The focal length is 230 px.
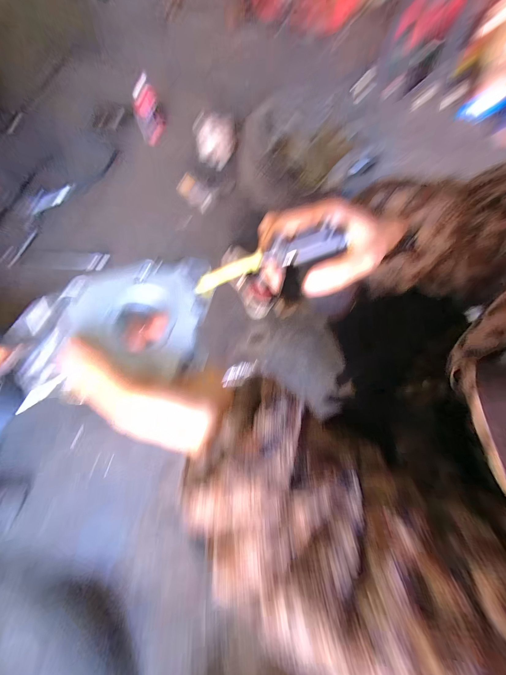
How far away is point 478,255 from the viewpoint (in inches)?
10.16

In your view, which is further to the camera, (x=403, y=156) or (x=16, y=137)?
(x=403, y=156)

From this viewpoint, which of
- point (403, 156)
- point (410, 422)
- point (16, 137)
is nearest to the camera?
point (410, 422)

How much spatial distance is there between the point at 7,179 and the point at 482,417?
1.679 m

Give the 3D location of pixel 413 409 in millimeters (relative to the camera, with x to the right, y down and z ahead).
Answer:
(214, 96, 300)

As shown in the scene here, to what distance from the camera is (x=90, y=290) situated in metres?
0.188

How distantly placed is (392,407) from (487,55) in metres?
2.327

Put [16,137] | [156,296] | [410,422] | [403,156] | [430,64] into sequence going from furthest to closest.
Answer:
[430,64], [403,156], [16,137], [410,422], [156,296]

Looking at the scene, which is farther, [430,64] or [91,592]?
[430,64]

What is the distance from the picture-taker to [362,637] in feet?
0.436

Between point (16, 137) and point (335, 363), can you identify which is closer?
point (335, 363)

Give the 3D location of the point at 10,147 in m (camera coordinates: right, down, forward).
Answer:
(-1.063, -0.831, 0.991)

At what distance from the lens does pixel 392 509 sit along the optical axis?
168 millimetres

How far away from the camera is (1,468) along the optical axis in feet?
1.848

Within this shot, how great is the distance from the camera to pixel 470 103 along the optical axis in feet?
4.507

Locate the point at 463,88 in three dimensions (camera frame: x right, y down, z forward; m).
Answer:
(1.283, -1.514, 1.376)

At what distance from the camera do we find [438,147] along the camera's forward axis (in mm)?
1446

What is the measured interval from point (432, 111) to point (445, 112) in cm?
7.5

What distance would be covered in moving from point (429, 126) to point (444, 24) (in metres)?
0.483

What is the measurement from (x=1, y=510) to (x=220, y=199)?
1183mm

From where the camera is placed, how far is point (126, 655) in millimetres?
529

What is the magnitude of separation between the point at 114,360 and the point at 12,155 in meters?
1.503

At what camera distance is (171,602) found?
0.614 meters
